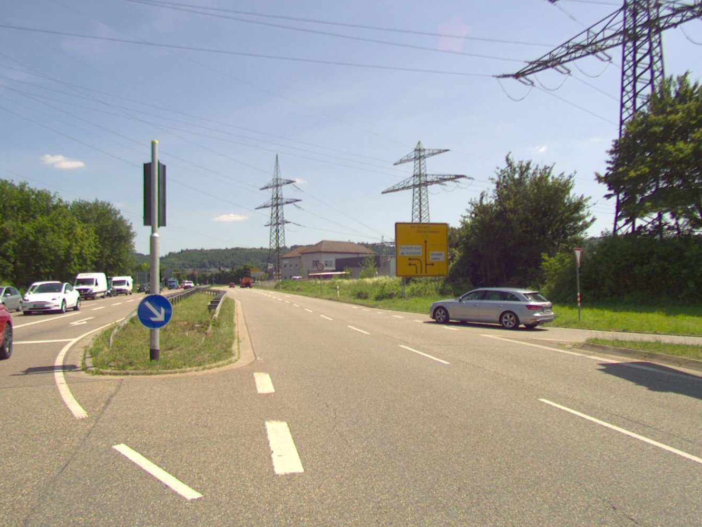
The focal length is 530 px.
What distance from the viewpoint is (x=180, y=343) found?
427 inches

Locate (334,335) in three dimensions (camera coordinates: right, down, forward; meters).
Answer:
(-0.47, 2.00, 14.88)

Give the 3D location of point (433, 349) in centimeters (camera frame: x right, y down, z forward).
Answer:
(187, 191, 1209)

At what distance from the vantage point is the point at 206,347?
10.6 m

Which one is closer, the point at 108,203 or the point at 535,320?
the point at 535,320

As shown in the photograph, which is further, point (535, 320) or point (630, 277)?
point (630, 277)

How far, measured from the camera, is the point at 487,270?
40.1 metres

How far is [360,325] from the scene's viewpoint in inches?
757

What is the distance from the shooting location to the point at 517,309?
18.5 meters

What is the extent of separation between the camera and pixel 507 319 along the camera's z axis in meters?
18.8

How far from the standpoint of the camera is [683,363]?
10256 mm

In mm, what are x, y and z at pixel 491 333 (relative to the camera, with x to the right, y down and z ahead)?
(4385, 2125, 16723)

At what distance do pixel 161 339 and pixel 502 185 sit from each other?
30.0 metres

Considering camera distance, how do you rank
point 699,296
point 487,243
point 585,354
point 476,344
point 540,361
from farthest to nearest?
point 487,243 → point 699,296 → point 476,344 → point 585,354 → point 540,361

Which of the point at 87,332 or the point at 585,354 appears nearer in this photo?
the point at 585,354

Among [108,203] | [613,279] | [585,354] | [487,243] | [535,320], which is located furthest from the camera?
[108,203]

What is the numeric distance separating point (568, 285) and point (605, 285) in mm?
1636

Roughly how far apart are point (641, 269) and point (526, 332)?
405 inches

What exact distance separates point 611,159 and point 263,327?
22.6 m

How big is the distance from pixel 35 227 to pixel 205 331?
39476 mm

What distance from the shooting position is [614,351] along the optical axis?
12.1 metres

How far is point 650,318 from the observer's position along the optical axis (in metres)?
20.5

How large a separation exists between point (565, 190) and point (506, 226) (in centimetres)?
415
